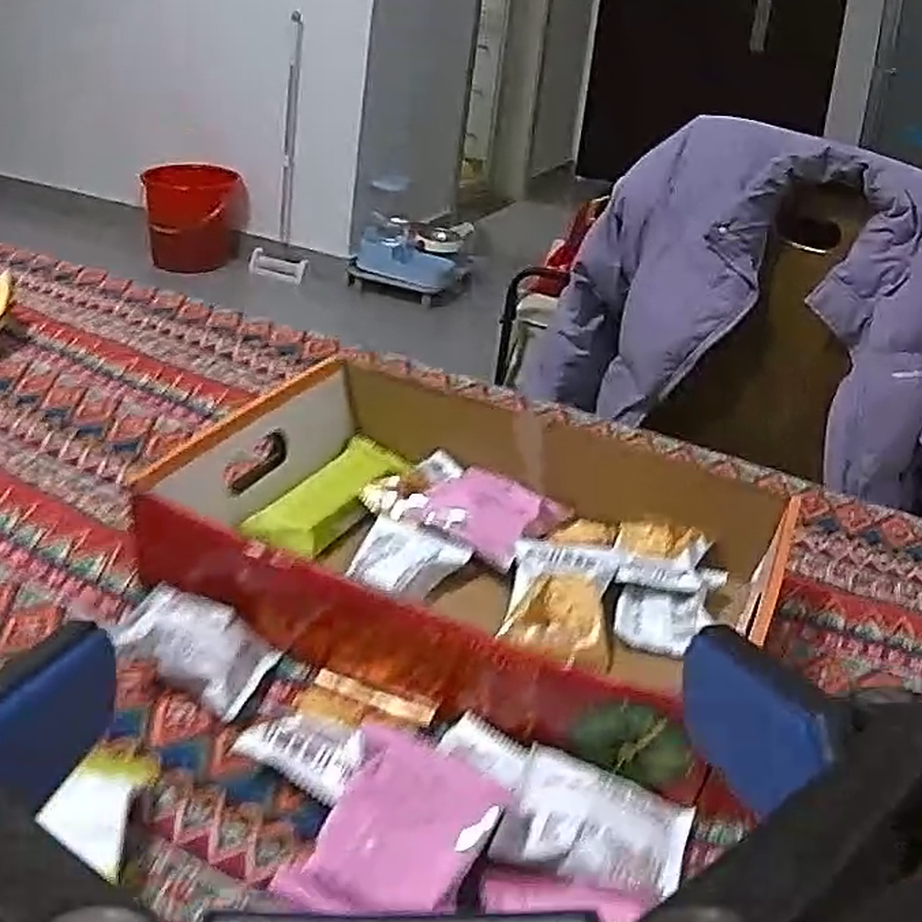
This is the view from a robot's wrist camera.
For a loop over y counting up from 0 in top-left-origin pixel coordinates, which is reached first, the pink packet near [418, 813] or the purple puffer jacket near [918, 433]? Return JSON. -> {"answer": "the purple puffer jacket"}
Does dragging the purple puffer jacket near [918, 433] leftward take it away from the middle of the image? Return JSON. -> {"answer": "no"}
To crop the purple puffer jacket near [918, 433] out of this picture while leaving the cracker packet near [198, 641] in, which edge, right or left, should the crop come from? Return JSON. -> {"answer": "right"}
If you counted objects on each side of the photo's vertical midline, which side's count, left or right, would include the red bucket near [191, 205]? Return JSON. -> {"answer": "left"}
